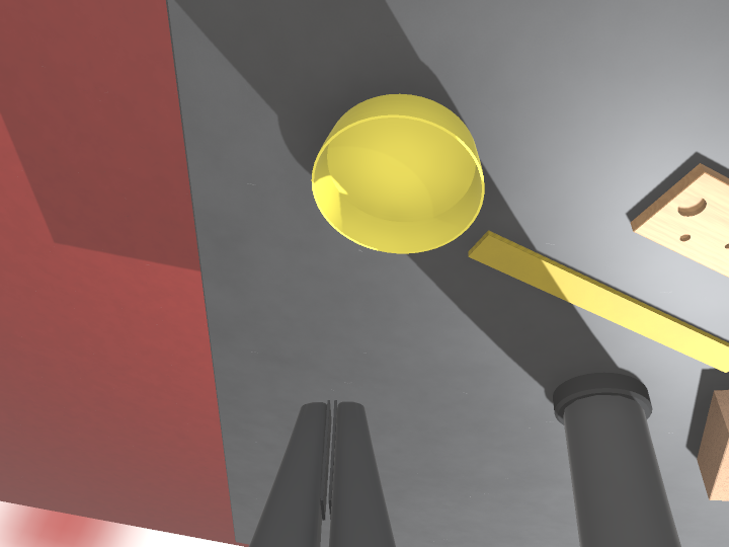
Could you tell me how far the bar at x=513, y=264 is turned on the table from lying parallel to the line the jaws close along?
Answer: approximately 26 degrees
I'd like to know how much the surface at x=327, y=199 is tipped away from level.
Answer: approximately 83 degrees
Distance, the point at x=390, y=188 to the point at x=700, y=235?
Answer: approximately 21.4 centimetres
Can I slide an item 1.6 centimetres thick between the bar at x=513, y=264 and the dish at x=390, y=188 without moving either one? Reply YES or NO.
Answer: YES
